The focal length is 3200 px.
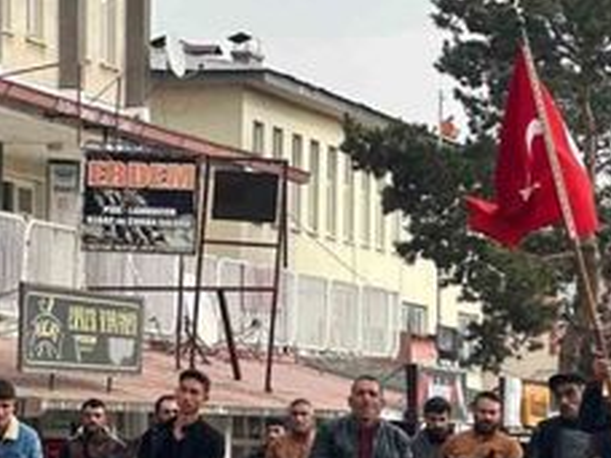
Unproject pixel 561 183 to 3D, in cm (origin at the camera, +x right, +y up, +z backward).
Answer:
(170, 30, -2124)

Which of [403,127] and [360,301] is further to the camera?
[403,127]

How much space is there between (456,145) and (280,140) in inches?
160

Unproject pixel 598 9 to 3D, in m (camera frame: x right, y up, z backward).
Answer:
(6.27, 4.70, -68.30)

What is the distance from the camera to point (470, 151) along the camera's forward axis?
66.2m

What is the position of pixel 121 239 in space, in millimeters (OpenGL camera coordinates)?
(-2169, -128, -37932)

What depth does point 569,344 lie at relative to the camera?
71.1m

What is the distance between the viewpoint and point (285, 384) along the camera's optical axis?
41808 millimetres

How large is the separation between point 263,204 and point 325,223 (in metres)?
25.7

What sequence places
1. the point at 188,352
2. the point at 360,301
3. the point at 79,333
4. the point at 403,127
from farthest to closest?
the point at 403,127 > the point at 360,301 > the point at 188,352 > the point at 79,333

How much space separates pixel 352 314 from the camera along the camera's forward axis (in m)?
48.2

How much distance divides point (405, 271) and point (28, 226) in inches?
1529

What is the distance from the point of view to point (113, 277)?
132 ft

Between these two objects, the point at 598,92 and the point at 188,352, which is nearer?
the point at 188,352

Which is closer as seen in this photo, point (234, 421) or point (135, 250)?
point (135, 250)

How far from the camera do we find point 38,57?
4501cm

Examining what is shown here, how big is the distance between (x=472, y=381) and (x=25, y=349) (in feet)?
117

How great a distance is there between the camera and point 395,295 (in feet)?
167

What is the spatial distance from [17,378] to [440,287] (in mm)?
37572

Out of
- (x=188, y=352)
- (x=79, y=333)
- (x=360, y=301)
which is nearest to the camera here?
(x=79, y=333)

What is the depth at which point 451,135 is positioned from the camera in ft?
226

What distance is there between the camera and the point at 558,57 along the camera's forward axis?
70.1m

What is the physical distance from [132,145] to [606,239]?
2891cm
